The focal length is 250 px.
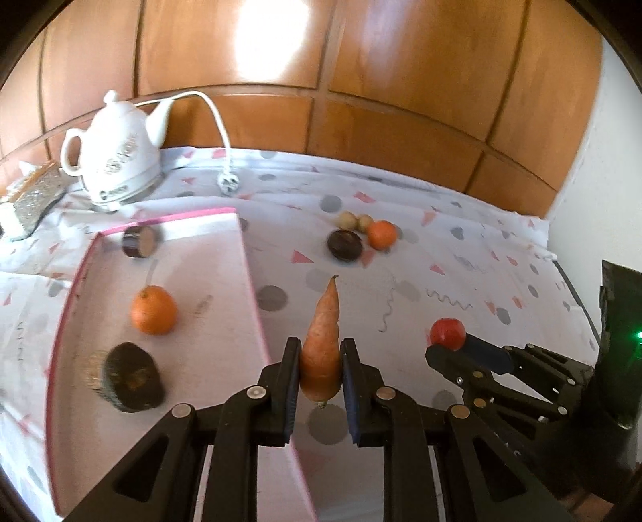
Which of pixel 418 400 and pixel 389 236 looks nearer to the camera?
pixel 418 400

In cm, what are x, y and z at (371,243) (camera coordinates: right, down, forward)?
(6.7, -4.5, 30.6)

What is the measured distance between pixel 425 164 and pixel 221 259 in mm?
458

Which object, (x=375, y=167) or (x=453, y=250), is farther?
(x=375, y=167)

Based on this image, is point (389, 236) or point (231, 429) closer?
point (231, 429)

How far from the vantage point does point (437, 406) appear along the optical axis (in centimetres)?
17.3

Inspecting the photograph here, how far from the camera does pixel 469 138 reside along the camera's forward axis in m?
0.40

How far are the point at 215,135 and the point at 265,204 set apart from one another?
236 millimetres

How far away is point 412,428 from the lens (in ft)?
0.20

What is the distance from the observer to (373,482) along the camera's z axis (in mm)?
126

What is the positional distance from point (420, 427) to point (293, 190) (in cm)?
37.1

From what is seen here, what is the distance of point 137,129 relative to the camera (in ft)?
0.81

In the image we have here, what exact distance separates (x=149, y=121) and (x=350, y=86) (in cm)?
35.0

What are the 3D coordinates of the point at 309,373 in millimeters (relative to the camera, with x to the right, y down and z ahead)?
(-4, 42, 103)

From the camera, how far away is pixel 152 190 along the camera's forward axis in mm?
331

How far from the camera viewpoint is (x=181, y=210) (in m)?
0.28

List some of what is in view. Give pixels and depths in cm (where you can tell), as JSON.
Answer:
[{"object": "wooden panelled wall", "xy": [361, 100], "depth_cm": 36.7}, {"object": "white ceramic electric kettle", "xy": [116, 161]}, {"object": "long orange carrot", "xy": [321, 349], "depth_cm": 10.6}, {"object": "dark round avocado", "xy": [345, 246], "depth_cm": 27.0}]

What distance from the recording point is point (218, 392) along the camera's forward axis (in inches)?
6.02
